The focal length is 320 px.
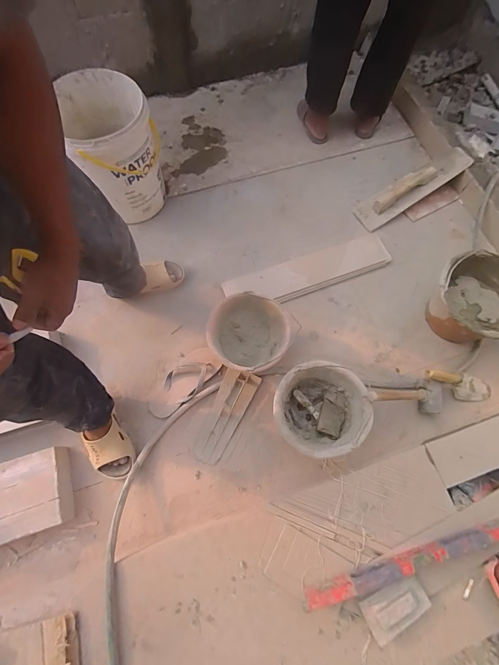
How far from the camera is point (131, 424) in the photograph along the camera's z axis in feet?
3.182

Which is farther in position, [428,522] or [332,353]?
[332,353]

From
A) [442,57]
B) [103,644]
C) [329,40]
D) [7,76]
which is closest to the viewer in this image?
[7,76]

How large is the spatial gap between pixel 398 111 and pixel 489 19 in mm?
619

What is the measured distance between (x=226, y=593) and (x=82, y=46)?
184.5cm

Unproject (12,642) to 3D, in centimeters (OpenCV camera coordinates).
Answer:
(-57.9, 75.7, 77.2)

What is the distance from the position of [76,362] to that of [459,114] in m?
1.956

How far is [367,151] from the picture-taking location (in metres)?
1.374

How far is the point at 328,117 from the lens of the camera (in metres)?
1.359

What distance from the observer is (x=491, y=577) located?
752mm

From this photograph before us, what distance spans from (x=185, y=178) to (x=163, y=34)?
1.699 feet

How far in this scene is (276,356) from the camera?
2.941 feet

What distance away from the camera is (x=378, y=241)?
4.063ft

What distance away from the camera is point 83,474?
91.9 centimetres

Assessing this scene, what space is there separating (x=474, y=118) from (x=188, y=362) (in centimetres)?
172.1

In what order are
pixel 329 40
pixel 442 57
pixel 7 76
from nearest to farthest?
pixel 7 76 → pixel 329 40 → pixel 442 57

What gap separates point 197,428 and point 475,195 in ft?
4.423

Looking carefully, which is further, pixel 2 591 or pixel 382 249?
pixel 382 249

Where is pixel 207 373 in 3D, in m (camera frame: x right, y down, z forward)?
(-0.135, 0.131, 1.011)

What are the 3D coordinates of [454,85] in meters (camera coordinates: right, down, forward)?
(1.012, -1.217, 1.560)

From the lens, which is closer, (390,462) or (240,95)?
(390,462)

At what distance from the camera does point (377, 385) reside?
100.0 centimetres

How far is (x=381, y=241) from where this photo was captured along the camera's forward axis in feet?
4.055
